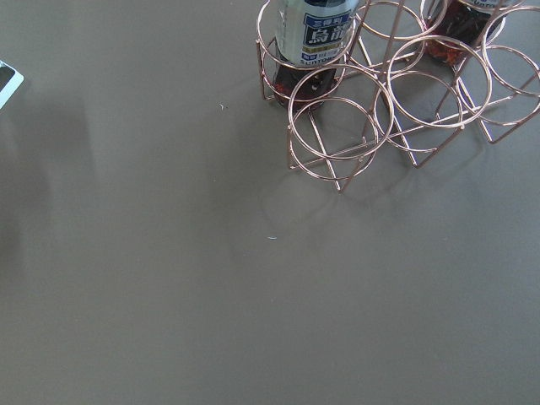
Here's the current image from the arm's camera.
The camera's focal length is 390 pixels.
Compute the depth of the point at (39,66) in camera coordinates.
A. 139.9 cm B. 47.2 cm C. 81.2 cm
B. 47.2 cm
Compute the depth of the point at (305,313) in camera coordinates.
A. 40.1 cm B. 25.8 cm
A. 40.1 cm
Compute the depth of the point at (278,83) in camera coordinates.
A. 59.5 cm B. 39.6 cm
B. 39.6 cm
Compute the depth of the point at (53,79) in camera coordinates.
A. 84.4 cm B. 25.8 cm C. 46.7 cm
C. 46.7 cm
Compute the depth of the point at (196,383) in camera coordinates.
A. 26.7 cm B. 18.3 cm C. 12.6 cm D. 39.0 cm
D. 39.0 cm
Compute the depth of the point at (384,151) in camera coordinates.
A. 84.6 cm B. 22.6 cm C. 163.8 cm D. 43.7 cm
D. 43.7 cm
